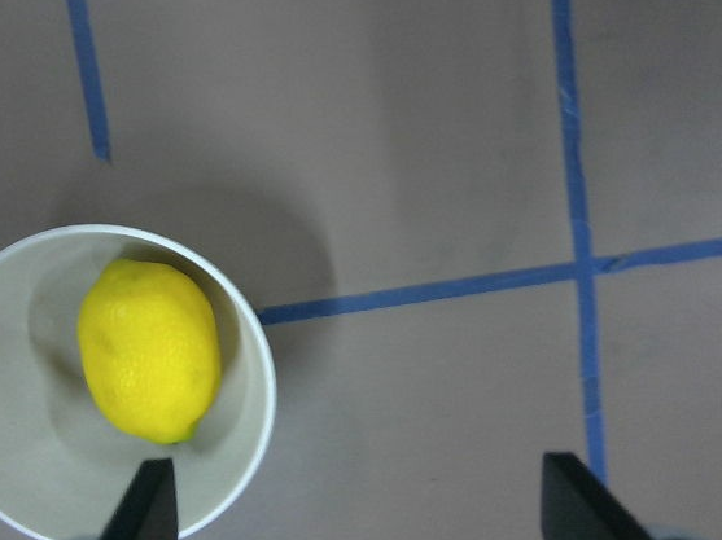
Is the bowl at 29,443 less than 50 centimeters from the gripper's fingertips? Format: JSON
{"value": true}
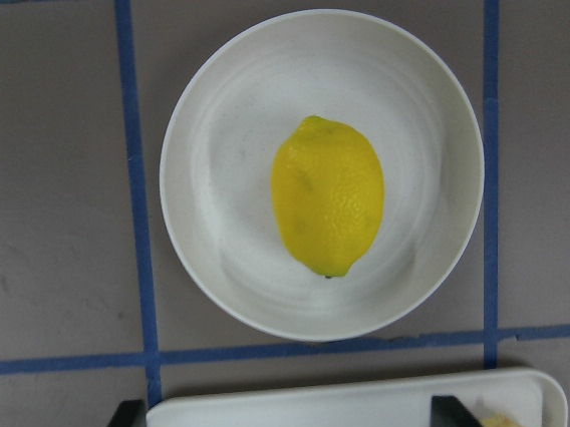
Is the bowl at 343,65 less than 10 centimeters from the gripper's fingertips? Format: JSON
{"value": false}
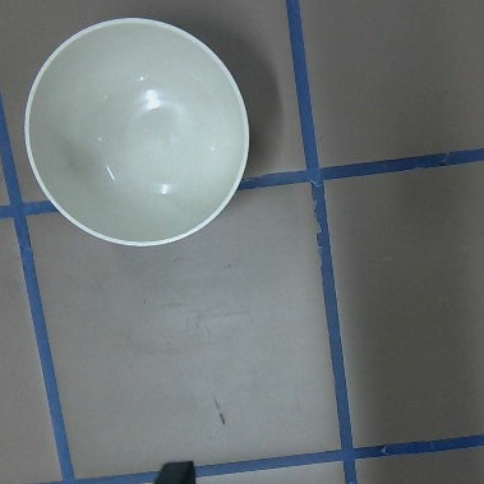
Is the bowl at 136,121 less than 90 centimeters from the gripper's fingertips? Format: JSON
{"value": true}
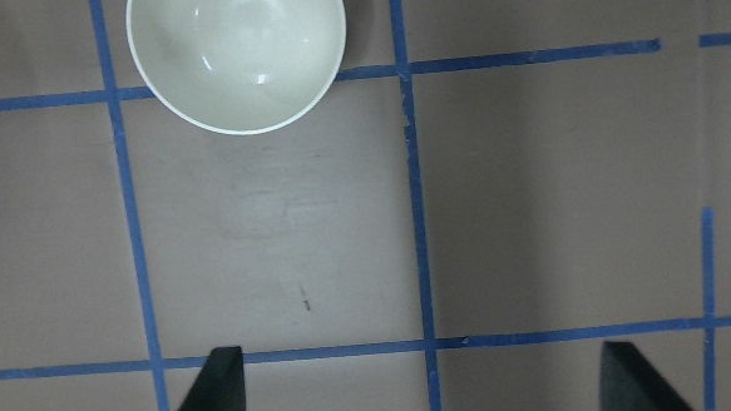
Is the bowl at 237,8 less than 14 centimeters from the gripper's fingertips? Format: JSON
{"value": false}
